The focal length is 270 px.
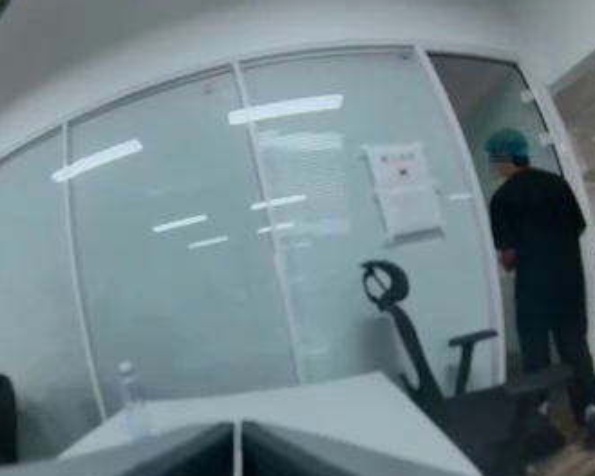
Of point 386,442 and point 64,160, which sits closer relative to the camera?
point 386,442

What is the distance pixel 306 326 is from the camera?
1.210m

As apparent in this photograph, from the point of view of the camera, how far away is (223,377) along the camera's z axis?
112.9 centimetres

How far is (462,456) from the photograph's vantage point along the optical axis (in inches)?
15.13

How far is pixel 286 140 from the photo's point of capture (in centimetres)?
137.6

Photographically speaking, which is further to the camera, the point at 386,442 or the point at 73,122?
the point at 73,122

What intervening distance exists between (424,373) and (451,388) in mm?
706

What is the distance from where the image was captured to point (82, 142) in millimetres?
1311

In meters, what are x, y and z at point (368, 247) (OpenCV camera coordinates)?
(0.332, 0.038, 1.306)

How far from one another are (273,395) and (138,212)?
3.587ft

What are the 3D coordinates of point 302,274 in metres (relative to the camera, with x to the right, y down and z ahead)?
(0.027, 0.164, 1.255)

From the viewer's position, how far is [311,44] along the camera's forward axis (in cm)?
148.8

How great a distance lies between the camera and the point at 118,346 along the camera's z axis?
43.58 inches

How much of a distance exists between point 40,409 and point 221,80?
2267 mm

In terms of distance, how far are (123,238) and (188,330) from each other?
593 millimetres

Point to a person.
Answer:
(541, 272)

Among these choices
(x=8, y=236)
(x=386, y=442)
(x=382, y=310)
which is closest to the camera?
(x=386, y=442)

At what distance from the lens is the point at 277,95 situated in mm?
1427
